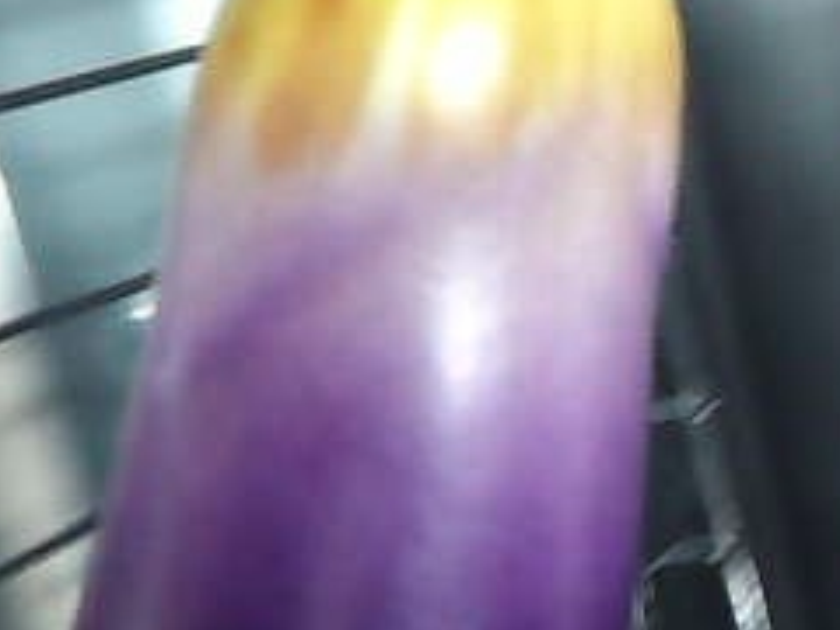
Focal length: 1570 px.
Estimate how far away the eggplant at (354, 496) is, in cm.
9.9
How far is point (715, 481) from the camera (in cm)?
35.3
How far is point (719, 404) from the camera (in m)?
0.35
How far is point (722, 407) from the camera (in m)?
0.35
